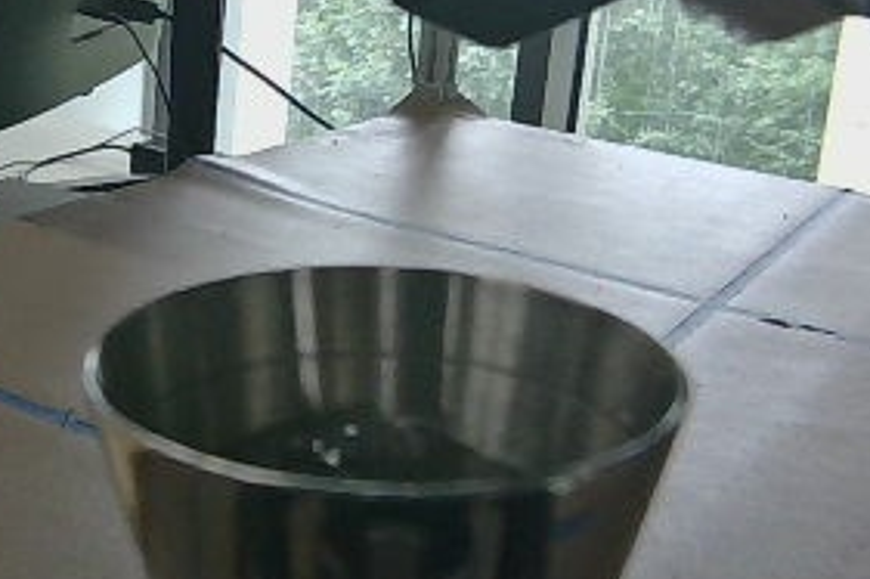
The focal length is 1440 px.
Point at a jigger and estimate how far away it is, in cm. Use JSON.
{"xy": [382, 552], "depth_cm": 9.8}
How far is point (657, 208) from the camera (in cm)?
110.5
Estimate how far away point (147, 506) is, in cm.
10.7
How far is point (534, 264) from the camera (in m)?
0.933
